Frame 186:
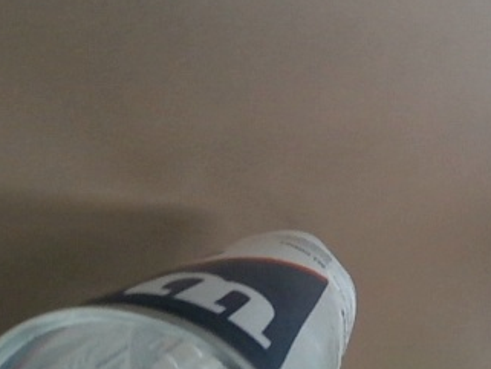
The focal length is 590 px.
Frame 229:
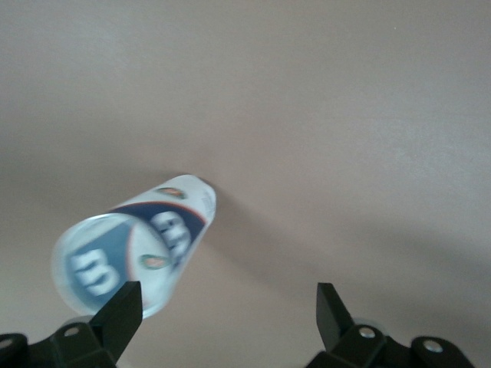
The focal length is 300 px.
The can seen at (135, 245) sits 0.201 metres from the camera.
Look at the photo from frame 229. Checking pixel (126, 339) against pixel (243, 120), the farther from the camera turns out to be pixel (243, 120).
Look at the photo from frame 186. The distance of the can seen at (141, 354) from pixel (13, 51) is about 0.139 metres.
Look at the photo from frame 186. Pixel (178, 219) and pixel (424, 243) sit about 0.237 metres from each other.
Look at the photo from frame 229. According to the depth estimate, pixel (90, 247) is 0.198 metres from the camera.
